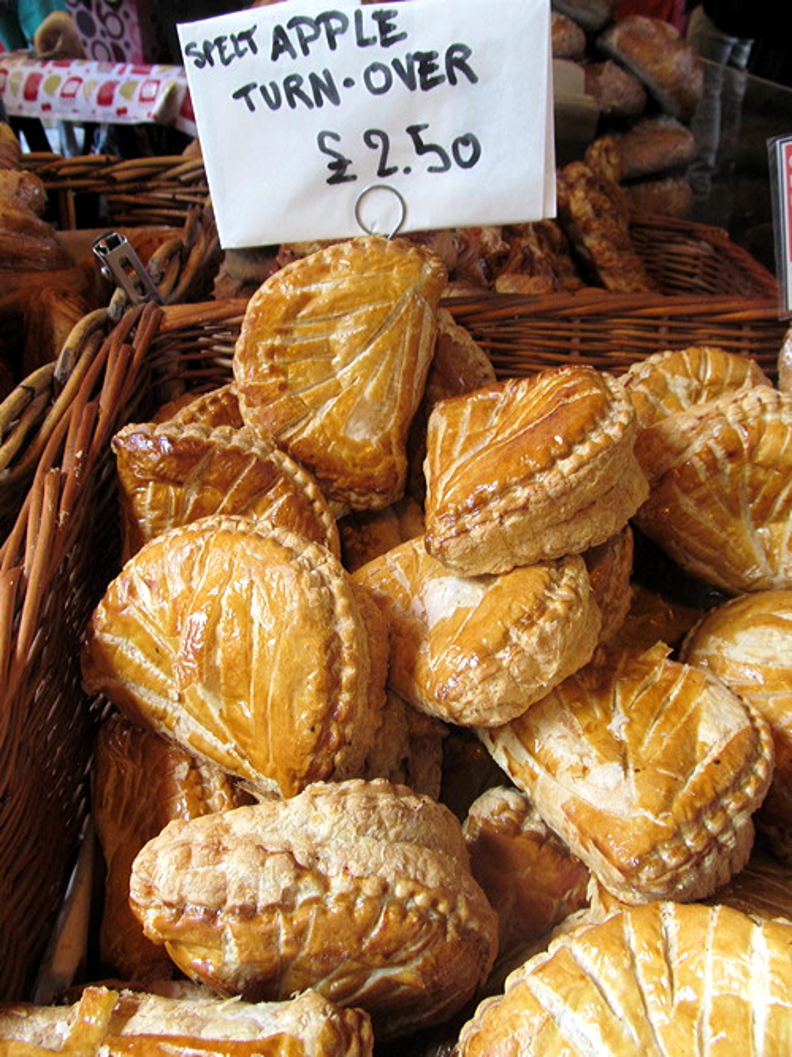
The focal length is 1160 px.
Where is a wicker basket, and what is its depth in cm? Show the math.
Location: (122, 187)
Endpoints: (22, 164), (208, 192)
Apparent span = √((208 - 22)² + (192 - 164)²) = 188 px
Actual span ≈ 13.7 cm
Distance = focal length × actual span / apparent span = 1160 × 13.7 / 188 = 84.5 cm
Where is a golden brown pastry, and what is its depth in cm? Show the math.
Location: (323, 900)
Endpoints: (133, 875), (495, 926)
Apparent span = √((495 - 133)² + (926 - 875)²) = 366 px
Actual span ≈ 12.9 cm
Distance = focal length × actual span / apparent span = 1160 × 12.9 / 366 = 40.9 cm
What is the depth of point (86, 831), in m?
0.511
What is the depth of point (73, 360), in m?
0.561
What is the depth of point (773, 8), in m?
1.038
